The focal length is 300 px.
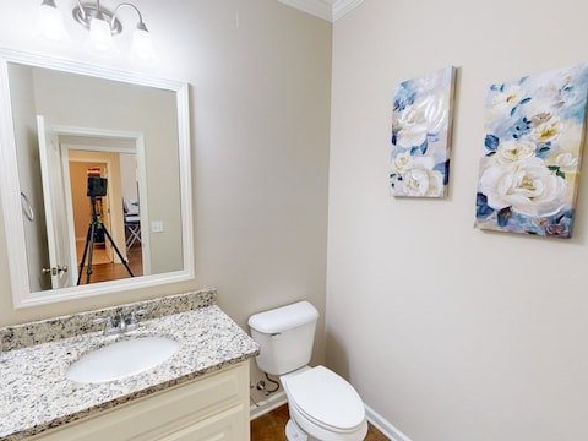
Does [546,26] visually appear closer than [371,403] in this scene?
Yes

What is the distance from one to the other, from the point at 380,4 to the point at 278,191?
1095mm

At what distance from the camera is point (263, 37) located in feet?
5.24

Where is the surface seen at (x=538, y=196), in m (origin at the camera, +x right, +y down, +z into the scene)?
(0.83, -0.08, 1.08)

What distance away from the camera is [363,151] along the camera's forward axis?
67.9 inches

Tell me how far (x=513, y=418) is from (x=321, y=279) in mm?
1106

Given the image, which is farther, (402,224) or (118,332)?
(402,224)

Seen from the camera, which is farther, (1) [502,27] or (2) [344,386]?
(2) [344,386]

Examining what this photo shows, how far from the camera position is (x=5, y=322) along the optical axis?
1079 mm

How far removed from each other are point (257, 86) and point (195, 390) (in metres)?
1.44

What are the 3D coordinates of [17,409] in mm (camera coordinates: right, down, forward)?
(-786, 537, 804)

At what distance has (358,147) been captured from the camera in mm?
1752

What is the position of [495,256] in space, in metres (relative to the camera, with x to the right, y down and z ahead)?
(0.79, 0.14, 1.24)

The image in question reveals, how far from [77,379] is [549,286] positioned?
5.65 feet

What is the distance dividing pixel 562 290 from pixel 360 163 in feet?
3.36

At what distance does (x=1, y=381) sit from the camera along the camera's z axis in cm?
91

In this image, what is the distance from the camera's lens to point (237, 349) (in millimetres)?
1141

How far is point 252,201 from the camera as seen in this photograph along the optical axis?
1.65m

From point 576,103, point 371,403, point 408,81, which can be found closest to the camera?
point 576,103

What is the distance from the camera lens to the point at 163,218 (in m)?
1.42

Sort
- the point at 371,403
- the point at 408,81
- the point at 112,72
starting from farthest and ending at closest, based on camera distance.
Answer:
the point at 371,403 → the point at 408,81 → the point at 112,72

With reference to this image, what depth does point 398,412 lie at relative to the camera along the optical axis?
1.66m

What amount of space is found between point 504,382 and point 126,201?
1764mm
